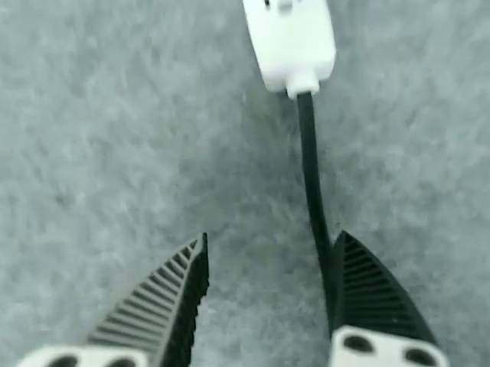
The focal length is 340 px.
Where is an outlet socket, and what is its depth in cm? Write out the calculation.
Position in the image: (291, 46)
Endpoints: (254, 52), (333, 36)
Size in pixels = sqrt((333 - 254)^2 + (52 - 36)^2) = 81 px
Real size ≈ 2.9 cm
Distance from the camera = focal length * real size / size in pixels = 340 * 2.9 / 81 = 12.2 cm
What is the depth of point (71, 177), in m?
0.165
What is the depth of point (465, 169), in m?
0.134
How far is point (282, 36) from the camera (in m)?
0.127
